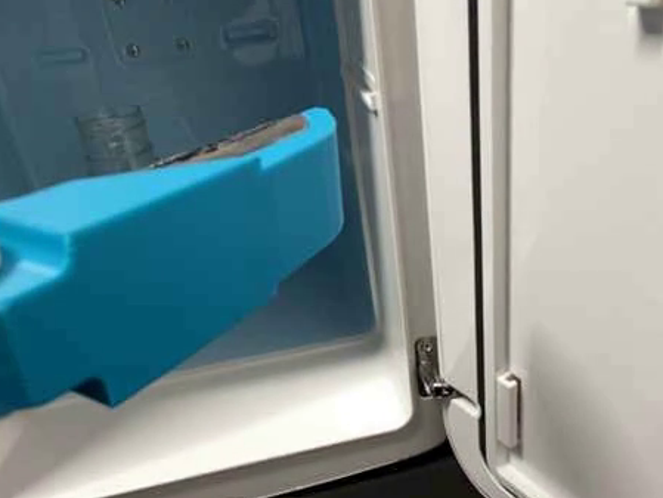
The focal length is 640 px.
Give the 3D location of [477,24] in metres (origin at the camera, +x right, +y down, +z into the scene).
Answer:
(0.045, -0.068, 0.195)

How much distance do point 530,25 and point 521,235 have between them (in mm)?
69

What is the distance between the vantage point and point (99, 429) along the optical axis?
1.135 ft

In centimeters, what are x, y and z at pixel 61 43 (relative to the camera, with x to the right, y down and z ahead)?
(-16.2, -12.4, 40.7)

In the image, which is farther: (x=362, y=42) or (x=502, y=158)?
(x=362, y=42)

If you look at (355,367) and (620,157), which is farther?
(355,367)

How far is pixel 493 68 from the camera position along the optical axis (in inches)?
7.68

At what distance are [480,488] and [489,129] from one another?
0.573 ft

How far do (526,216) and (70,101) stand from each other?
1.052ft

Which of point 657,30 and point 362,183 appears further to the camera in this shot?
point 362,183

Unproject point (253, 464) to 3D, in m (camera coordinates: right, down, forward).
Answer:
(-0.037, 0.103, 0.309)

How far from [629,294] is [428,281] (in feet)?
0.33

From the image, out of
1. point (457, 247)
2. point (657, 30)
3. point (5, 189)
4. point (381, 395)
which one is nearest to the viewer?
point (657, 30)

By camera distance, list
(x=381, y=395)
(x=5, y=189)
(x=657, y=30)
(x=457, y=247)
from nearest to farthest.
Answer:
(x=657, y=30) < (x=457, y=247) < (x=381, y=395) < (x=5, y=189)

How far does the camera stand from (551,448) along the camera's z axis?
244mm

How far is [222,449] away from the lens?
0.32m

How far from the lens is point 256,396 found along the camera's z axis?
13.72 inches

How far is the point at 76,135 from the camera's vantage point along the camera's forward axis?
0.43m

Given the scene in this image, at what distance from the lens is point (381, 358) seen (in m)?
0.36

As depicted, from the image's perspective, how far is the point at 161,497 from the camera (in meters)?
0.31

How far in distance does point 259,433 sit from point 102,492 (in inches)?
2.92

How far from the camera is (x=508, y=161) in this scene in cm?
21.1

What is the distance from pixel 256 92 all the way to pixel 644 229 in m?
0.31
